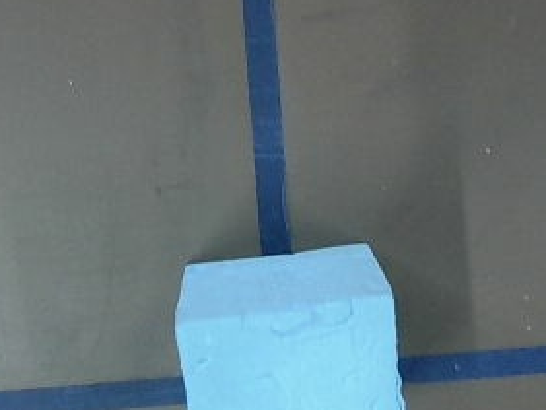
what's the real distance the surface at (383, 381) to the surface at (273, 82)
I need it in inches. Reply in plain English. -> Measured point to point, the surface at (383, 381) and the surface at (273, 82) are 3.9 in apart.
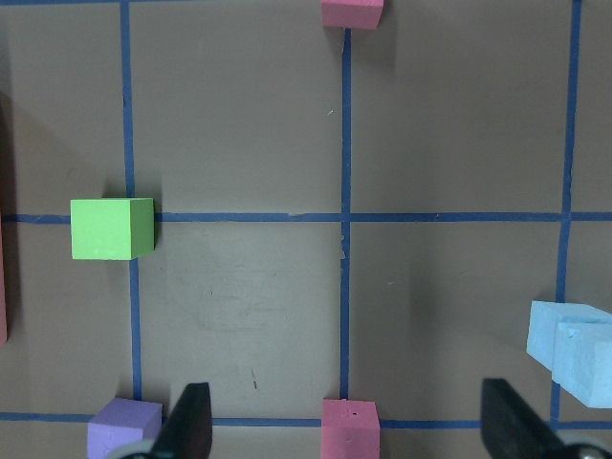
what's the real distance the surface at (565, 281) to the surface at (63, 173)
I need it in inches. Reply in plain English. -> Measured point to point, the surface at (565, 281) and the surface at (63, 173) are 23.9 in apart.
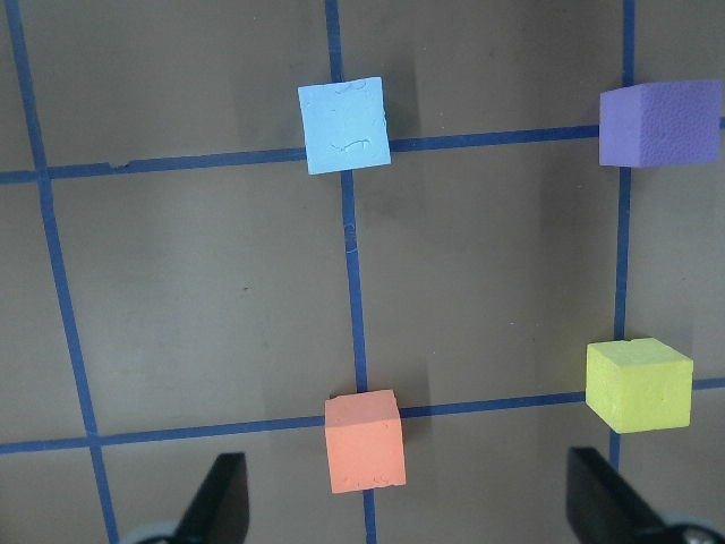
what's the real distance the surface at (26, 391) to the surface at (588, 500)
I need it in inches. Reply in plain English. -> Measured point to point, the surface at (26, 391) and the surface at (588, 500) are 18.9 in apart.
